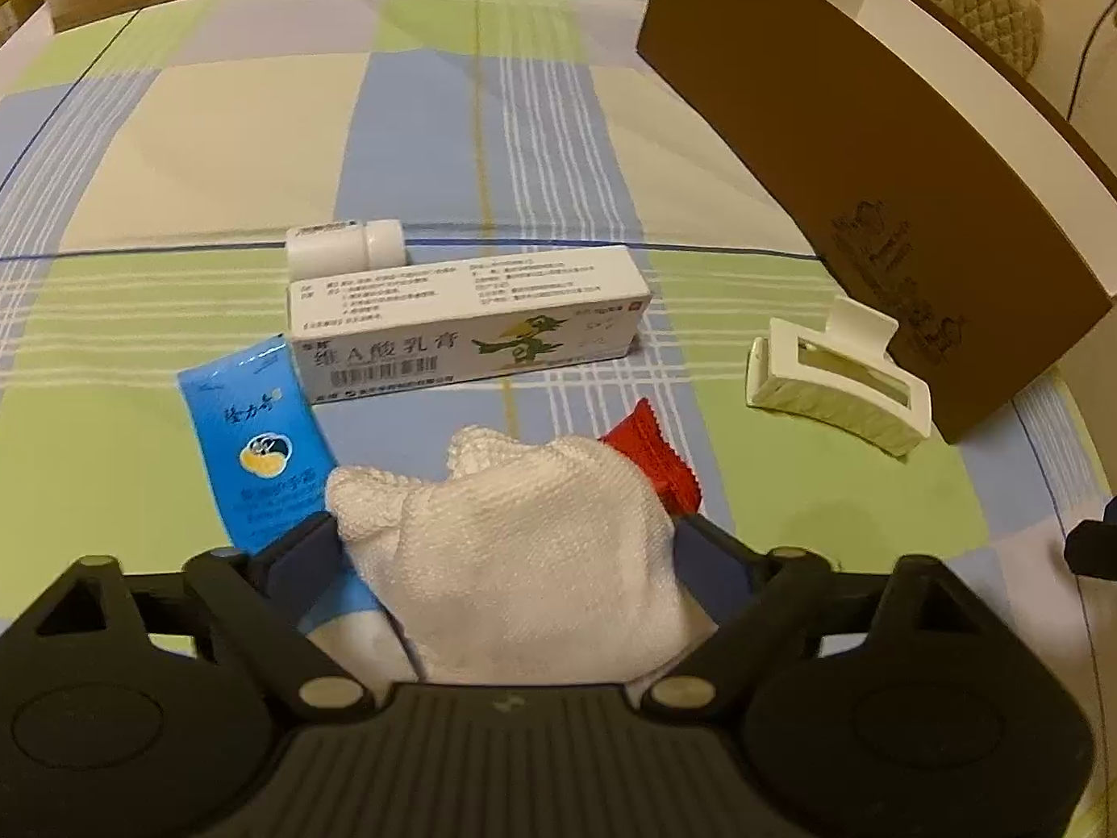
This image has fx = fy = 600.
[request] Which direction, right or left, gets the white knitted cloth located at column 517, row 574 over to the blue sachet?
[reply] left
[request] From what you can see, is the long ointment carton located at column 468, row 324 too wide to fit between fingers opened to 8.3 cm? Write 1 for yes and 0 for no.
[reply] 0
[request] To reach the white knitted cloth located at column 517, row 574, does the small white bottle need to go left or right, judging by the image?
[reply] right
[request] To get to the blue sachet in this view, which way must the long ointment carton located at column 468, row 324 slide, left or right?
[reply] left
